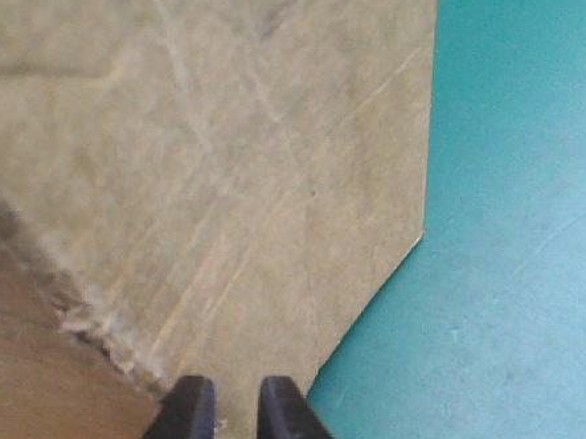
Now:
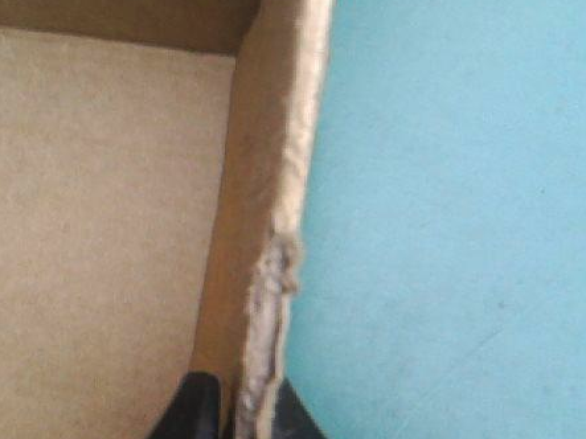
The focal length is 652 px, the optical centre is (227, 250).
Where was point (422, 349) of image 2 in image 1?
[573, 200]
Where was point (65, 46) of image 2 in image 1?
out of view
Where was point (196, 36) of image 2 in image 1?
out of view
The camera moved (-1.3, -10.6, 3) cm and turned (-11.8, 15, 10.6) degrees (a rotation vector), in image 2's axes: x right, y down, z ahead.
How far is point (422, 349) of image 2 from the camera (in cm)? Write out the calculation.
Match in image 1: (573, 200)
Lens distortion: small
Corrected for the turn = (573, 200) rotated by (11.8, -15, -10.6) degrees = (362, 27)
Parallax in y = 27 − 349 = -322 px
Pixels from centre = 27 − 250 = -223 px
Depth = (focal length × move down − pixels from centre × move ahead) ÷ parallax = (652 × (-10.6) − (-223) × 3) ÷ (-322) = (-6911.2 − (-669)) ÷ (-322) = -6242.2 ÷ (-322) = 19.4 cm
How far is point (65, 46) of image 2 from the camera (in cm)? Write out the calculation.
Match in image 1: out of view, so can't triangulate
Depth ≈ 18.5 cm
